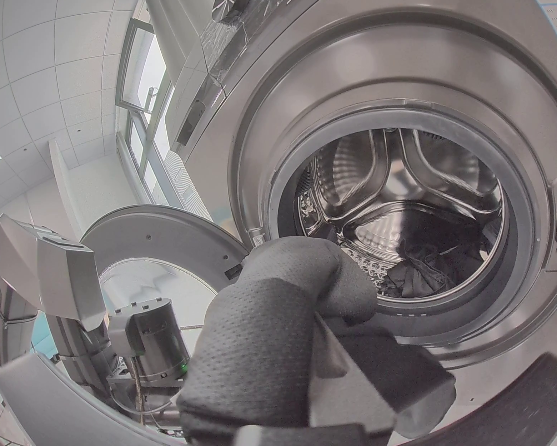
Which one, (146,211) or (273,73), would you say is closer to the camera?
(273,73)

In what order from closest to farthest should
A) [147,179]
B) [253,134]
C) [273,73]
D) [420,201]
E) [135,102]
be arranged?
[273,73] < [253,134] < [420,201] < [135,102] < [147,179]

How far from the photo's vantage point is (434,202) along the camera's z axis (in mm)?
340

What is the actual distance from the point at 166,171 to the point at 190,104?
8.551ft

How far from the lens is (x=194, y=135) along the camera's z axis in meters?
0.268

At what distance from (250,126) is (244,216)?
0.148 meters

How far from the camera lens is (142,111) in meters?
2.004

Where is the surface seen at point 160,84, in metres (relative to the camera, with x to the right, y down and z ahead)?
(-1.245, -1.408, 1.422)

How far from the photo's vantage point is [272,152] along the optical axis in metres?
0.208

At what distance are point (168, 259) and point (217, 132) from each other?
208 millimetres

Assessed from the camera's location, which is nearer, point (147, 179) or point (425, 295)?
point (425, 295)

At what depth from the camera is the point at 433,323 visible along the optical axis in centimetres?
20.4

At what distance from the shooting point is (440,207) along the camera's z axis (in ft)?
1.104

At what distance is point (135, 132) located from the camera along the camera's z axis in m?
2.340

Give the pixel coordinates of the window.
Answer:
(154, 71)

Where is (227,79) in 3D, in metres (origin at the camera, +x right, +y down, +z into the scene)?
(-0.060, -0.163, 0.173)

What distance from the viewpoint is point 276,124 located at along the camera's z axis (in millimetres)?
186

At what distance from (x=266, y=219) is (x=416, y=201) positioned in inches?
13.97
